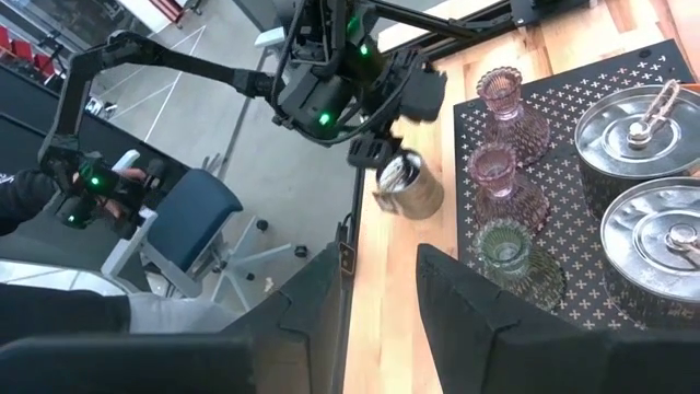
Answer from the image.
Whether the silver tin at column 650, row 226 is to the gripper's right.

yes

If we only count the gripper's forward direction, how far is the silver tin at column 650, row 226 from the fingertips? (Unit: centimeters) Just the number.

9.8

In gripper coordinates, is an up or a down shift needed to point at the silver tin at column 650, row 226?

down

